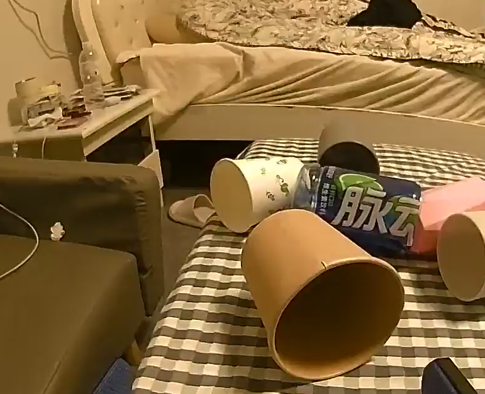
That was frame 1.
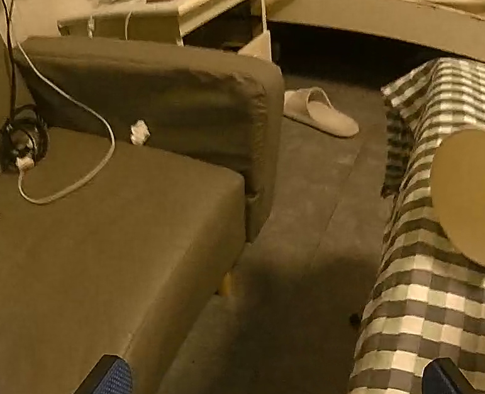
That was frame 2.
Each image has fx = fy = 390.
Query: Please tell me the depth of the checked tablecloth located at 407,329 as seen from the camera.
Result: 15.8 centimetres.
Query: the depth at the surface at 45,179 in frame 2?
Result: 60.7 centimetres.
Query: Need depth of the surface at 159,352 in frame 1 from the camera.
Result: 24.7 centimetres.
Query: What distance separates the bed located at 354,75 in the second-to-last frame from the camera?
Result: 124.9 centimetres.
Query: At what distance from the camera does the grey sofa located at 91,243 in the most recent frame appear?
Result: 49.7 centimetres.
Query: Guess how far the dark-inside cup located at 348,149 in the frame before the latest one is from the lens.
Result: 40.9 centimetres.
